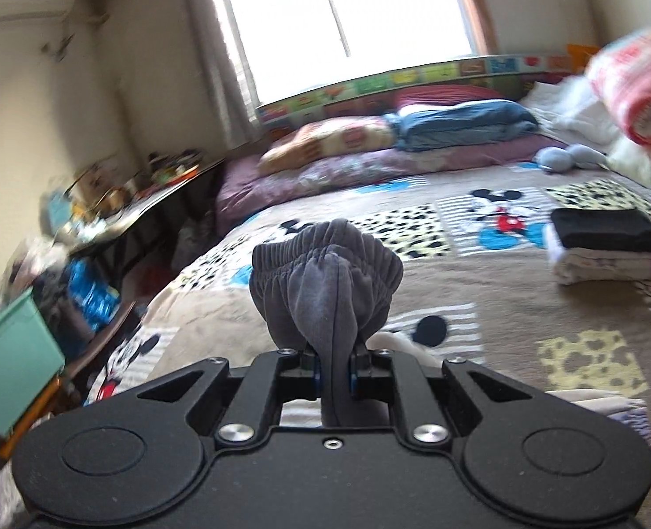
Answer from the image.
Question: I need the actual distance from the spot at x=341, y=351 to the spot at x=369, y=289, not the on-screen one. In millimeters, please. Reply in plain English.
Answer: The direct distance between the spot at x=341, y=351 and the spot at x=369, y=289 works out to 35 millimetres.

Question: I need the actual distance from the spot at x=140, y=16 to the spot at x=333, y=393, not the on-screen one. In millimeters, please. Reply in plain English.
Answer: The direct distance between the spot at x=140, y=16 and the spot at x=333, y=393 works out to 2301 millimetres.

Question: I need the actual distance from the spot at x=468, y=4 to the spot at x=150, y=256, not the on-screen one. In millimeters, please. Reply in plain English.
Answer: The direct distance between the spot at x=468, y=4 and the spot at x=150, y=256 works out to 2337 millimetres.

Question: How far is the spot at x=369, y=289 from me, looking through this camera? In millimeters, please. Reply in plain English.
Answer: The spot at x=369, y=289 has a depth from the camera of 142 millimetres.

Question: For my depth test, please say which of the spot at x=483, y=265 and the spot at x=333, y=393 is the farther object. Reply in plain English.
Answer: Ranking the spot at x=483, y=265 and the spot at x=333, y=393 by depth, the farther comes out as the spot at x=483, y=265.

